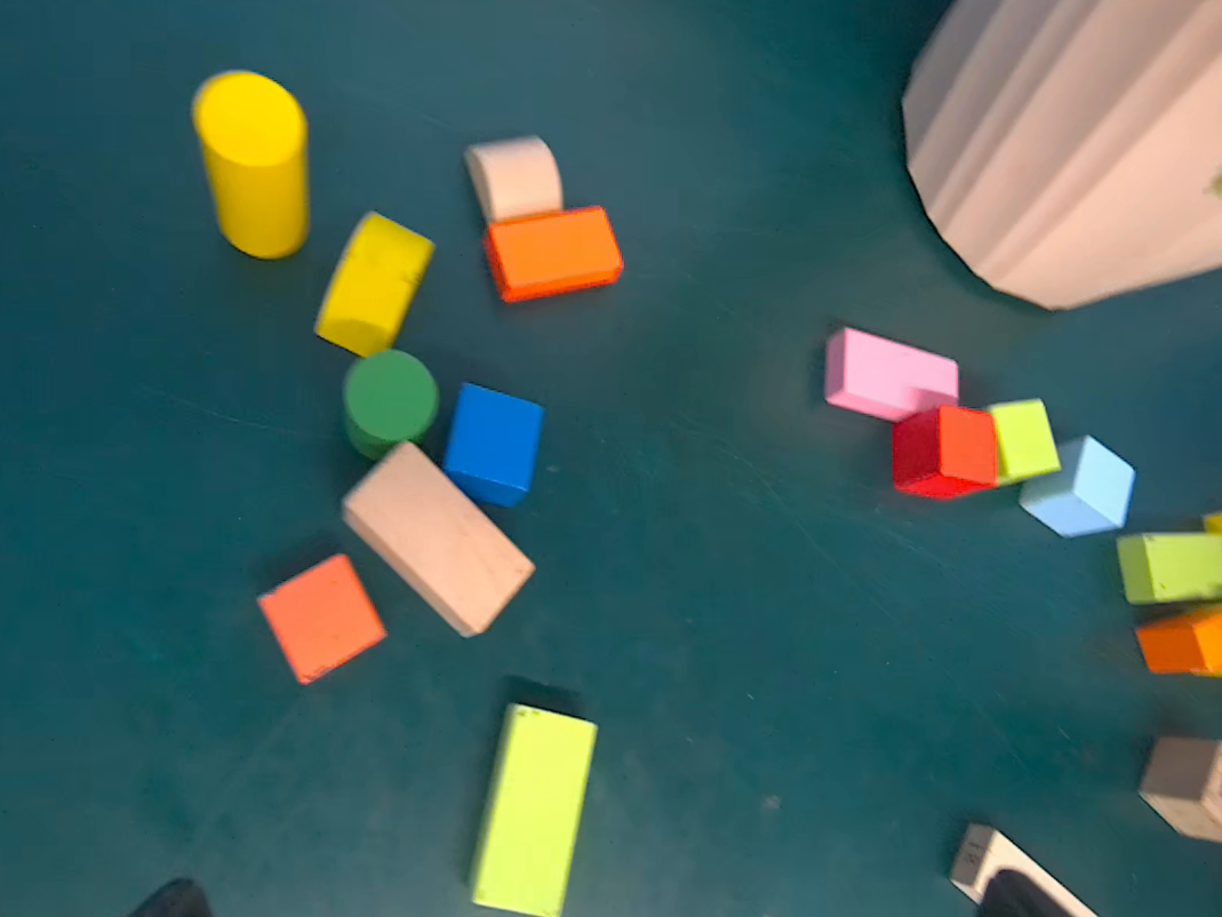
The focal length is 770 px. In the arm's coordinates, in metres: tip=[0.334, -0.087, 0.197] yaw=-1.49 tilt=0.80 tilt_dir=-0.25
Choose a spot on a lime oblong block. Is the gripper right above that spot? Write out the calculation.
Lime oblong block: at (533, 811)
Spot straight below the gripper: (421, 763)
Error right in the picture ≈ 0.036 m
Error up in the picture ≈ -0.014 m
Picture right, in the arm's axes = (cos(yaw), sin(yaw)) = (cos(-1.49), sin(-1.49)) = (0.081, -0.997)
Picture up, in the arm's axes = (-sin(yaw), cos(yaw)) = (0.997, 0.081)
Move = error right × picture right + error up × picture up = 0.036 × (0.081, -0.997) + (-0.014) × (0.997, 0.081) = (-0.011, -0.037) m
New position = tip + move = (0.334, -0.087) + (-0.011, -0.037) = (0.323, -0.124) m
Distance to move = √((-0.011)² + (-0.037)²) = 0.039 m
Lined up (within 0.02 m)? 0.039 ≥ 0.02, so no
